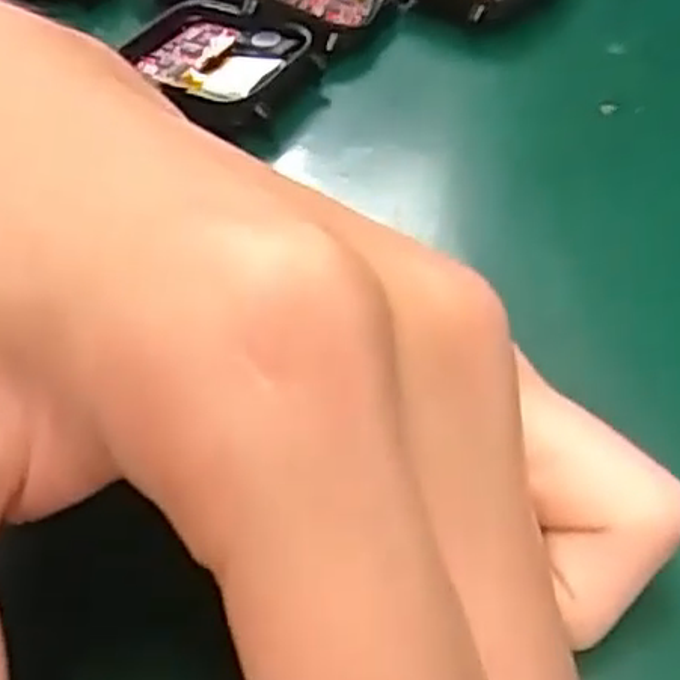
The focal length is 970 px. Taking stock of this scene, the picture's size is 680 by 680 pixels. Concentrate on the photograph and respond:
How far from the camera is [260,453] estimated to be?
0.085m

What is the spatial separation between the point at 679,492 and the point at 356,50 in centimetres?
15.2

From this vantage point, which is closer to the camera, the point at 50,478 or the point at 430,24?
the point at 50,478

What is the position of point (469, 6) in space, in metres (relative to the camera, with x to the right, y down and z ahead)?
(0.033, -0.085, 0.240)

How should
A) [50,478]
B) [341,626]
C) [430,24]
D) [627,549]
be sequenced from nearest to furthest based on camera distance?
[341,626] → [50,478] → [627,549] → [430,24]

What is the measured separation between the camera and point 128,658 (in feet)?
0.462

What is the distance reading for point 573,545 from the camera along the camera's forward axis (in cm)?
13.3

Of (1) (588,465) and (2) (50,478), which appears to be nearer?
(2) (50,478)

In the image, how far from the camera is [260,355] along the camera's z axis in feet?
0.282

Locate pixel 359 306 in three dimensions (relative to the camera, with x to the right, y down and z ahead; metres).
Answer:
(0.002, -0.003, 0.091)

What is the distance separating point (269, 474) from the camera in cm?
8.5

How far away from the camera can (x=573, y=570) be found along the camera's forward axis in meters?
0.132

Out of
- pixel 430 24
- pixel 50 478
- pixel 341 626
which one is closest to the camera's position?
pixel 341 626

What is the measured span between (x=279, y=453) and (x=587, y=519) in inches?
2.49

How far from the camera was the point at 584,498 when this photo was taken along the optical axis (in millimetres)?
133

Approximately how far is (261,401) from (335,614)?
0.062 feet

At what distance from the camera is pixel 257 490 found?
0.279ft

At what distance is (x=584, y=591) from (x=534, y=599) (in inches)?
1.33

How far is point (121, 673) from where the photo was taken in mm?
141

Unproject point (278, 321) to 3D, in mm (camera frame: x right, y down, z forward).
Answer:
(-5, -2, 87)

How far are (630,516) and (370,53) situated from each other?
0.503ft
